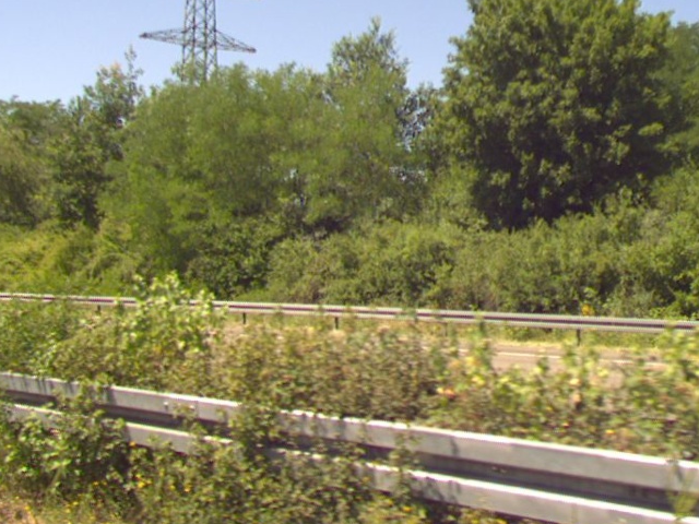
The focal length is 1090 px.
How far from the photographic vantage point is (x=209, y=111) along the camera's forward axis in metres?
41.4

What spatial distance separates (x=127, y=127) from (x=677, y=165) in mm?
22138

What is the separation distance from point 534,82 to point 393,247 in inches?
259

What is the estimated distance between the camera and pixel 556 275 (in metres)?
29.7

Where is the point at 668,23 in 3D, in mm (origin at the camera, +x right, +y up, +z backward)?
(9630, 6985, -32194)

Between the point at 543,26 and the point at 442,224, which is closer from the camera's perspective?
the point at 543,26

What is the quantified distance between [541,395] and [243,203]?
94.5 feet

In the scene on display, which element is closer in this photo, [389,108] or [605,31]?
[605,31]

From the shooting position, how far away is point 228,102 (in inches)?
1629

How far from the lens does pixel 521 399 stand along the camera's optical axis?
13.6 m

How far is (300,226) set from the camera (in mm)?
42135

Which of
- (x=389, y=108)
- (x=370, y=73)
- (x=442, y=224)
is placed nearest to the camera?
(x=442, y=224)

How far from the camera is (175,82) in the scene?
45.6 meters

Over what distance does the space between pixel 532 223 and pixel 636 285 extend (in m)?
4.77

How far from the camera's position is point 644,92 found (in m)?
31.2

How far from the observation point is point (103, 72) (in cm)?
5248

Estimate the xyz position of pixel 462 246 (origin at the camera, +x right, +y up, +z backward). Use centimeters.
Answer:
(345, 46, -3286)

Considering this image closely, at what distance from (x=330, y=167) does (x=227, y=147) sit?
5.71 meters

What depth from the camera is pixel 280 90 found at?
4092cm

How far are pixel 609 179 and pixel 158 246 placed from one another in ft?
59.5

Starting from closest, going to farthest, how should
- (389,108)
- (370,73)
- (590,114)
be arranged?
(590,114) → (370,73) → (389,108)

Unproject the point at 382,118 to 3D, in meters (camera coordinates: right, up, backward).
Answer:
(1.20, 4.82, -37.48)

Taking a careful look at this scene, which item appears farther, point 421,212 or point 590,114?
point 421,212
